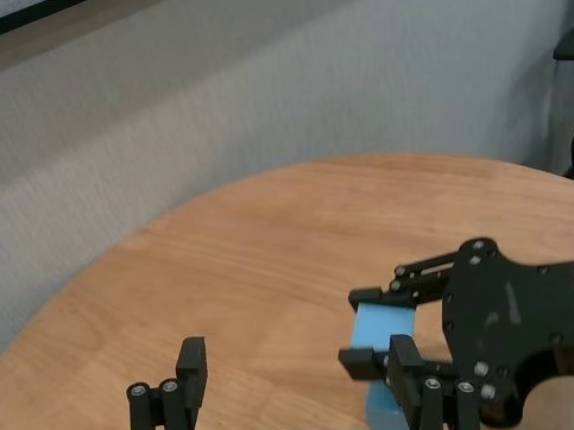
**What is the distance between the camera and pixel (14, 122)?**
Somewhere near 16.4 inches.

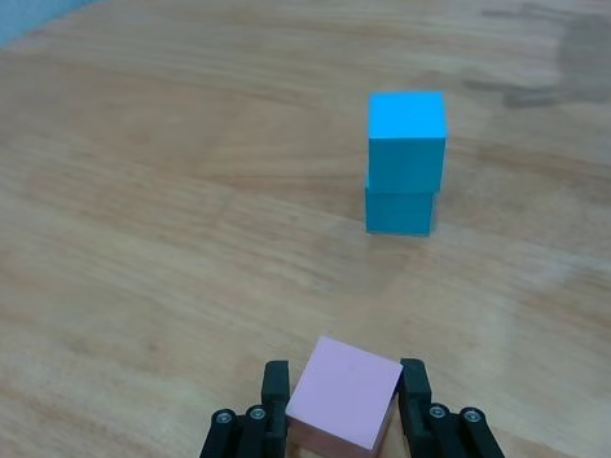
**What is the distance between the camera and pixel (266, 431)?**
Somewhere near 5.6 inches.

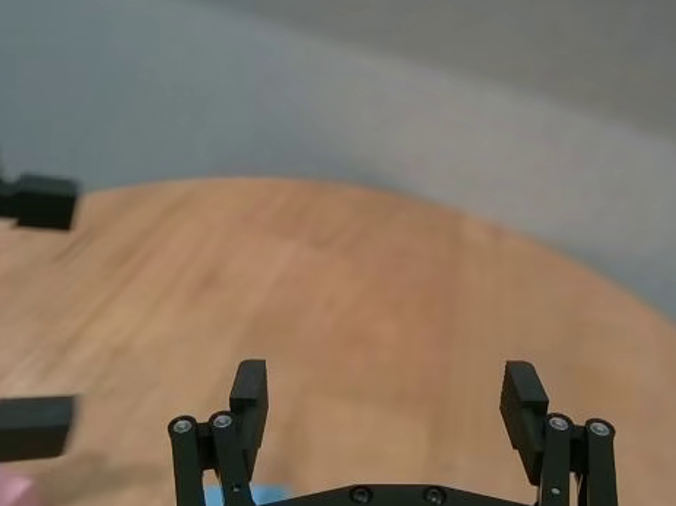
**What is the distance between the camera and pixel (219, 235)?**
Somewhere near 17.5 inches.

